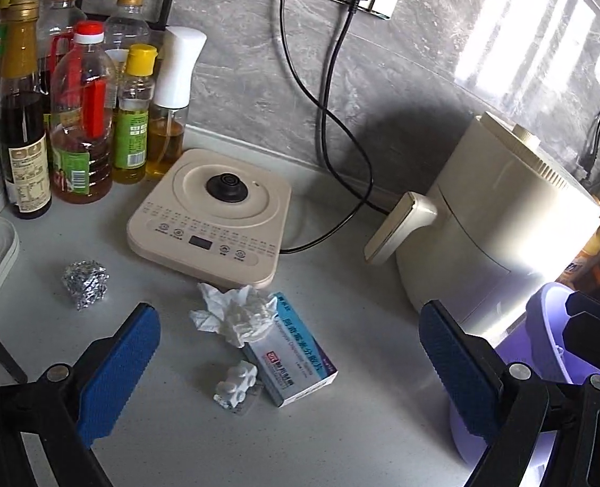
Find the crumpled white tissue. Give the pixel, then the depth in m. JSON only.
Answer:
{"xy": [235, 315], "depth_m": 0.281}

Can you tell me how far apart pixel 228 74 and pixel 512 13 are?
0.443 metres

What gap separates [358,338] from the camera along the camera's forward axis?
361 mm

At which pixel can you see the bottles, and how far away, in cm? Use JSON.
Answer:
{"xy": [76, 124], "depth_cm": 27.9}

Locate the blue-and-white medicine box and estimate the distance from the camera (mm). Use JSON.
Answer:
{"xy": [296, 365], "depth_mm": 284}

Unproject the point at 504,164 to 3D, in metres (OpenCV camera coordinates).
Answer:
(0.222, -0.080, 0.296)

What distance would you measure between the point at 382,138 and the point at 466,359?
1.460 ft

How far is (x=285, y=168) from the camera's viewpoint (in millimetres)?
498

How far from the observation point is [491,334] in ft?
1.336

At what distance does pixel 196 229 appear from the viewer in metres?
0.353

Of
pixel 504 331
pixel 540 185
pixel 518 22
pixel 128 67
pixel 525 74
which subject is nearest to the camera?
pixel 540 185

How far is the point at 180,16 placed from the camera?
0.349m

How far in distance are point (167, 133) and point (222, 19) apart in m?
0.176

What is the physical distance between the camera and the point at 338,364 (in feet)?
1.071

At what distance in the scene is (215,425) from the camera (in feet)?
0.783

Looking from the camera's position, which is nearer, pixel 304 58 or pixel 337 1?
pixel 337 1

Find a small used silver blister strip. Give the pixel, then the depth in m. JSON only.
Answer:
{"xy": [238, 389], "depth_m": 0.247}

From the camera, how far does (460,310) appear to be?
37.0cm

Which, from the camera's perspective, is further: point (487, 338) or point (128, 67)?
point (487, 338)

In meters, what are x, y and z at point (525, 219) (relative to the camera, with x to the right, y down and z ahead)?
(0.239, -0.020, 0.286)

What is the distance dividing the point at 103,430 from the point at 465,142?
0.446 metres

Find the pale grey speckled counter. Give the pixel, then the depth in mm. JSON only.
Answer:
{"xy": [235, 485], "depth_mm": 205}
